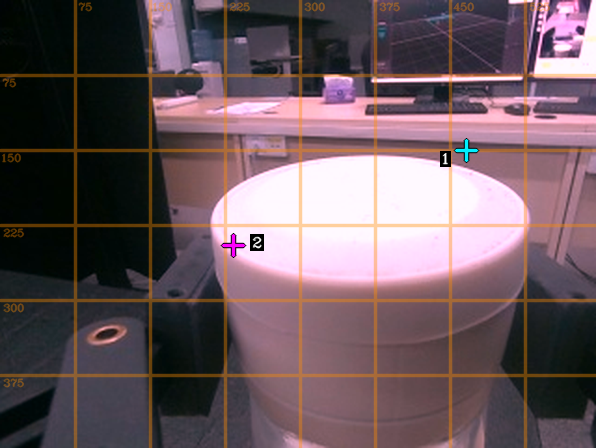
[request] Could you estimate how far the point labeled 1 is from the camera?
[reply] 48 inches
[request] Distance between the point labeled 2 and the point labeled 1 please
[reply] 51 inches
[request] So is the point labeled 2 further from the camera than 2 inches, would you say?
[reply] Yes
